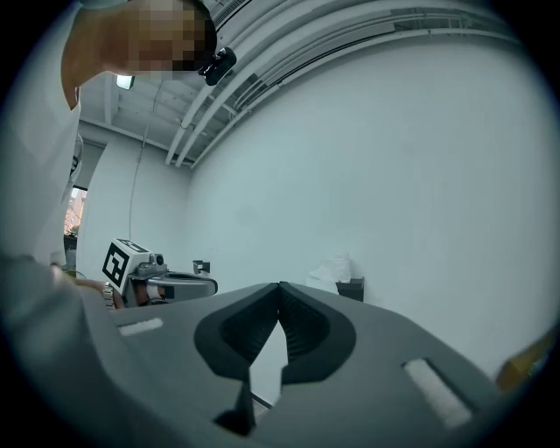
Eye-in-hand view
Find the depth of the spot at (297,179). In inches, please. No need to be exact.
26 in
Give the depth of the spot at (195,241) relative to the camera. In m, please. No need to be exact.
1.39 m
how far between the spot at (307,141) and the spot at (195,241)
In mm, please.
1520 mm
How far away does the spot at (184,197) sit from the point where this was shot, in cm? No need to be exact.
195 cm
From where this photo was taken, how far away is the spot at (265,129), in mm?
935 mm
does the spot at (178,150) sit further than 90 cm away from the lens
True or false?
True
